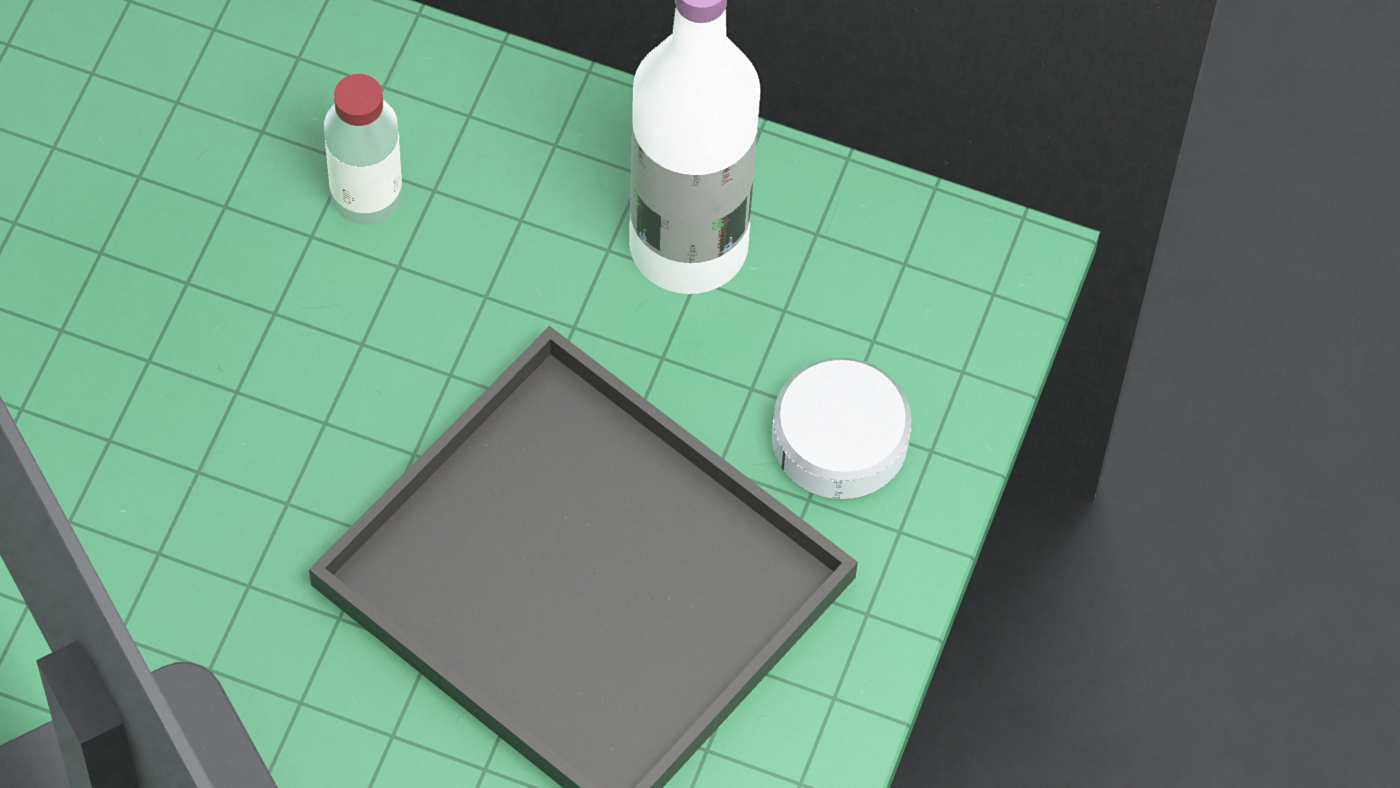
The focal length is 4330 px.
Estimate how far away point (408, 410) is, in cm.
269.9
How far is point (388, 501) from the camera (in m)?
2.644
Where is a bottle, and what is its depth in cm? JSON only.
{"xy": [693, 153], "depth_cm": 258.7}
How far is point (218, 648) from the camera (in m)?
2.622
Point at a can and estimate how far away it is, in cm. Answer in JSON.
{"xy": [841, 428], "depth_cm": 266.2}
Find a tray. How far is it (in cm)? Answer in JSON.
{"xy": [583, 573], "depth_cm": 264.8}
